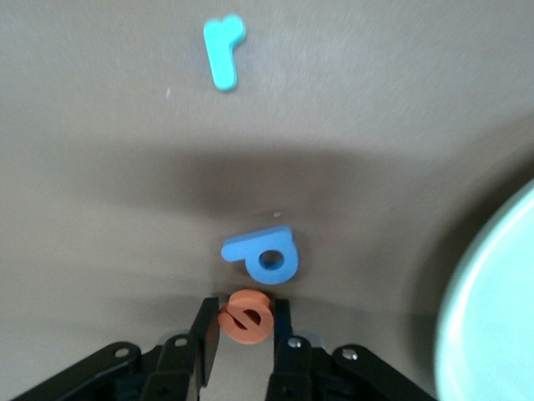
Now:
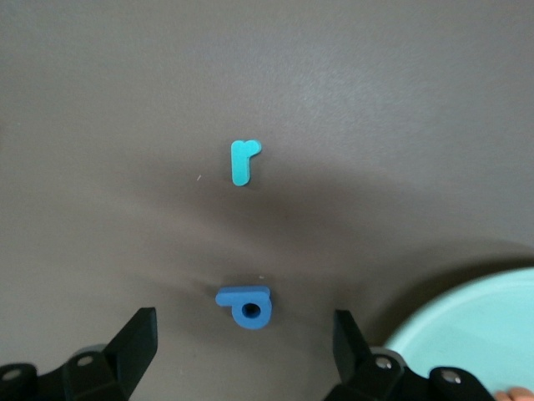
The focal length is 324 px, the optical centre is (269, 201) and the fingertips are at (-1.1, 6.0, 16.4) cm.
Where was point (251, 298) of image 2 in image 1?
[268, 244]
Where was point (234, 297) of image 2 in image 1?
[246, 247]
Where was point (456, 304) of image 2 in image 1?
out of view
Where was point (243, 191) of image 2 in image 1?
[232, 102]
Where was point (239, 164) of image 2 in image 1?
[220, 58]
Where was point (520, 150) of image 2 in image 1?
out of view
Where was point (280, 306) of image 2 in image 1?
[308, 247]
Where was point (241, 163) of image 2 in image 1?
[222, 57]
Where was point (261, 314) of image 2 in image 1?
[286, 262]
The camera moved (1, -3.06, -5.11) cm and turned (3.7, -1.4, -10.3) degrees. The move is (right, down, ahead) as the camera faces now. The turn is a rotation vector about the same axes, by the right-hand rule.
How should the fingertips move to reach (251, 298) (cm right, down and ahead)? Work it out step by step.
Match in image 1: (268, 244)
Lens distortion: small
With the camera's turn undone = (268, 244) rotated by (-3.7, 1.4, 10.3) degrees = (266, 265)
Shift in y = 265 - 298 = -33 px
Pixels from centre = 265 - 201 = 64 px
Depth = (focal length * move down - pixels from centre * move ahead) / shift = (324 * (-3.06) - 64 * (-5.11)) / (-33) = (-991.44 - (-327.04)) / (-33) = -664.4 / (-33) = 20.1 cm
Right of the camera = (x - centre x) * depth / focal length = (251 - 269) * 20.1 / 324 = -1.1 cm
Down from the camera = (y - centre y) * depth / focal length = (298 - 201) * 20.1 / 324 = 6.0 cm
Offset = (right, down, depth) - fingertips = (-1.1, 6.0, 20.1) - (-1.1, 6.0, 16.4) = (0.0, 0.0, 3.7) cm
Would closing now pinch that exact spot? no
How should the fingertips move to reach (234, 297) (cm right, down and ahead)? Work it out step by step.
Match in image 1: (246, 247)
Lens distortion: small
With the camera's turn undone = (246, 247) rotated by (-3.7, 1.4, 10.3) degrees = (244, 264)
Shift in y = 264 - 297 = -33 px
Pixels from centre = 264 - 201 = 63 px
Depth = (focal length * move down - pixels from centre * move ahead) / shift = (324 * (-3.06) - 63 * (-5.11)) / (-33) = (-991.44 - (-321.93)) / (-33) = -669.51 / (-33) = 20.3 cm
Right of the camera = (x - centre x) * depth / focal length = (234 - 269) * 20.3 / 324 = -2.2 cm
Down from the camera = (y - centre y) * depth / focal length = (297 - 201) * 20.3 / 324 = 6.0 cm
Offset = (right, down, depth) - fingertips = (-2.2, 6.0, 20.3) - (-1.1, 6.0, 16.4) = (-1.1, 0.0, 3.9) cm
Would closing now pinch that exact spot? no
